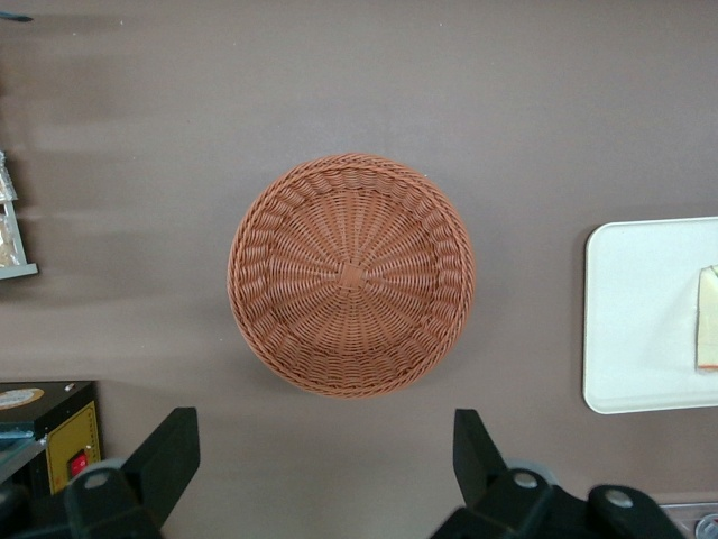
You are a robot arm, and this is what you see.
Prompt: Tell me the depth offset from the spot at pixel (281,18) to the spot at pixel (537,430). No need to be exact.
Response: 9cm

Prompt: How far away does the spot at pixel (40,328) sit from the point where this was shot? No need to be exact.
Response: 57cm

Prompt: How far off is the spot at pixel (357,189) from whoever took this picture? No need to be exact.
Response: 54cm

